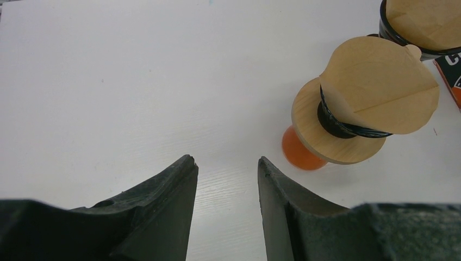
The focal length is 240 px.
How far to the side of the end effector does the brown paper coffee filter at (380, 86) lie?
right: 140 mm
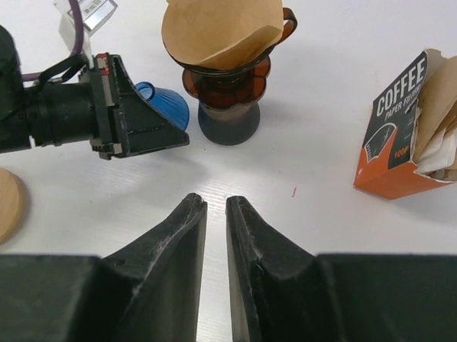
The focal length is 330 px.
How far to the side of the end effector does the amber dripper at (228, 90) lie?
right: 10 mm
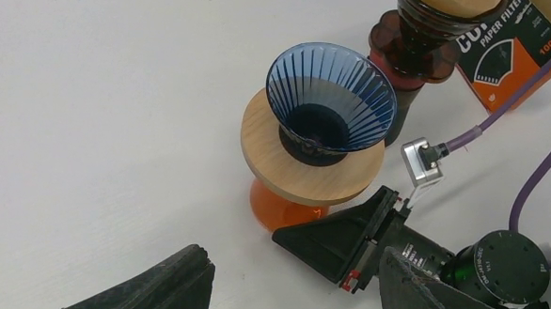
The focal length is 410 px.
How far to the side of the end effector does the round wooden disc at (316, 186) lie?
right: 11 mm
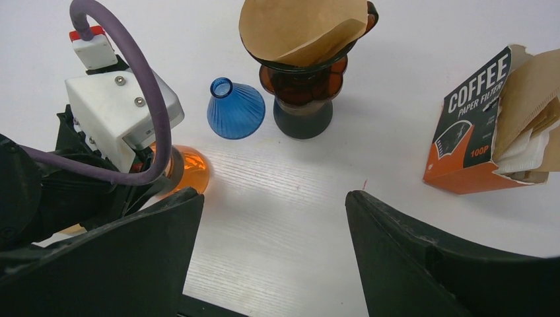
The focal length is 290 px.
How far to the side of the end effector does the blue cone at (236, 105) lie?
left: 58 mm
